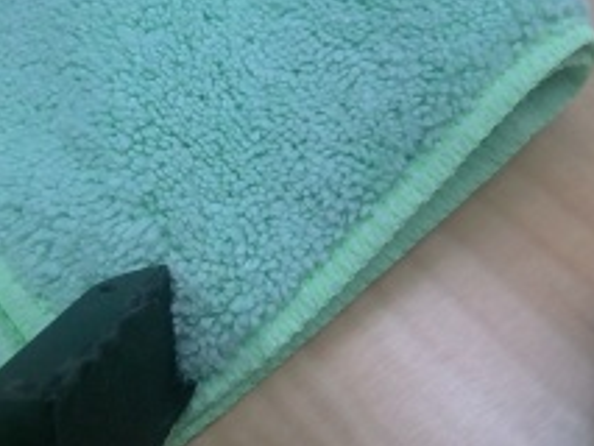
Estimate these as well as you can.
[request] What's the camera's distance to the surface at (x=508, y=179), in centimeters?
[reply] Approximately 11.8 cm.
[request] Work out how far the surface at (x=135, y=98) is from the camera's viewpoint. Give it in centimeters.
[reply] The surface at (x=135, y=98) sits about 10.9 cm away.
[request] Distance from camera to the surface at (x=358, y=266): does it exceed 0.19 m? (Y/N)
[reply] N
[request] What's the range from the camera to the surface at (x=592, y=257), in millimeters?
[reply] 107 mm or so.
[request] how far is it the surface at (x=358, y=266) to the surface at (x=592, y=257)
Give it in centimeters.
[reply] That's roughly 4.8 cm.
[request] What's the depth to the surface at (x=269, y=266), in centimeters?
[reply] 9.2 cm.
